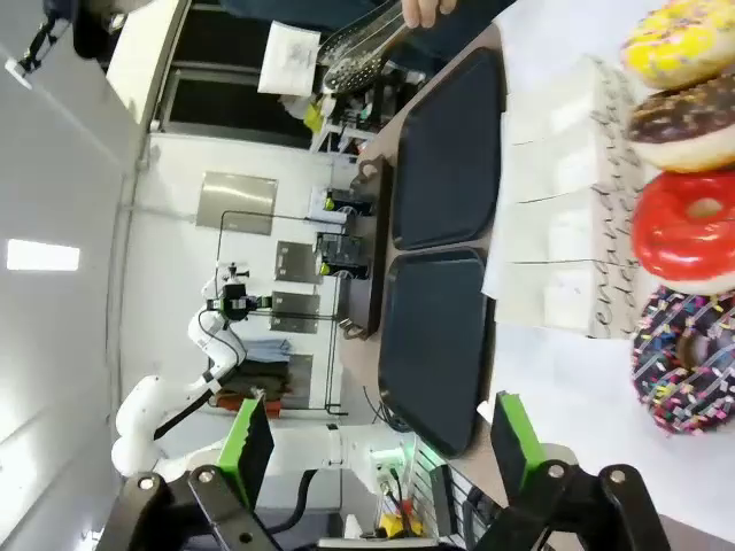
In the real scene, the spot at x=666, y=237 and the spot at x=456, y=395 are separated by 34 centimeters, point to point.
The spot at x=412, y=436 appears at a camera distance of 90 centimeters.
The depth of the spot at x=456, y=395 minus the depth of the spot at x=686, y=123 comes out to 33 centimeters.
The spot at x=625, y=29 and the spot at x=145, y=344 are 413 centimeters apart.
